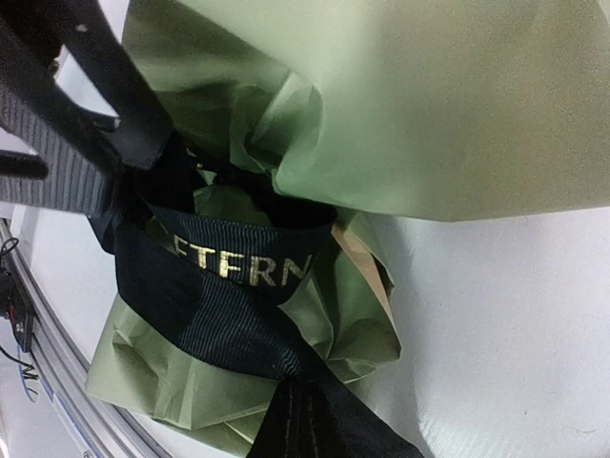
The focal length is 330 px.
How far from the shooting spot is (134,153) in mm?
82

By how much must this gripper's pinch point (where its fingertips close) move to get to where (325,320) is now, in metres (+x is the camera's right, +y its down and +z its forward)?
(0.007, -0.021, 0.012)

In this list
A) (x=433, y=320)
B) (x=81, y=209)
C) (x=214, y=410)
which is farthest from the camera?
(x=433, y=320)

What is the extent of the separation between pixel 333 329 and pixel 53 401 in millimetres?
353

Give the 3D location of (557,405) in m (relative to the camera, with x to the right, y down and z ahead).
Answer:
(0.111, 0.075, 0.096)

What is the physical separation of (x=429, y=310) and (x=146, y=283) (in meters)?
0.111

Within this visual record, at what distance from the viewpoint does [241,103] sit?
11.8 centimetres

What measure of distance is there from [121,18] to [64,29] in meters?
0.395

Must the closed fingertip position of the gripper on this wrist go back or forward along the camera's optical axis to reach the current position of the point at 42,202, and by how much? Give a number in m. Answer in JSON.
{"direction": "back", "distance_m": 0.031}

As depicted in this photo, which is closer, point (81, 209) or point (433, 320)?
point (81, 209)

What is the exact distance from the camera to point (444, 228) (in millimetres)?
133

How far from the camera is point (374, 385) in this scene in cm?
13.6

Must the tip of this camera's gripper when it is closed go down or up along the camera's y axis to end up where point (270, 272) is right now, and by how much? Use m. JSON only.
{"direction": "up", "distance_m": 0.040}

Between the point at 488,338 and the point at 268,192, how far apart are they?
0.107 meters

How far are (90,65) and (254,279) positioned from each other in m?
0.074

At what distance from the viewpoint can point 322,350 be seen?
105mm

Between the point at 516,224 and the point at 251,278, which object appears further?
the point at 516,224

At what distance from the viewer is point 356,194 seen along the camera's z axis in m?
0.080

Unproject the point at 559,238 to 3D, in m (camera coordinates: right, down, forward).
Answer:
(0.110, 0.004, 0.108)

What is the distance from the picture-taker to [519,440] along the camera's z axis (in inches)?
3.95

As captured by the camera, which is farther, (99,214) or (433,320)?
(433,320)

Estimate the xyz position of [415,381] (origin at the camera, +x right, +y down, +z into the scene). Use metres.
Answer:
(0.051, 0.067, 0.128)

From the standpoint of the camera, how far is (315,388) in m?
0.083

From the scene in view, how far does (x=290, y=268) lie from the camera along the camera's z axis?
3.55 inches

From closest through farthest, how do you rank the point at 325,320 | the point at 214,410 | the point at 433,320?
1. the point at 214,410
2. the point at 325,320
3. the point at 433,320

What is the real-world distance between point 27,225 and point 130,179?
0.451 m

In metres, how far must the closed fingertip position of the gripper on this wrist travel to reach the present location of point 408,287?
0.068
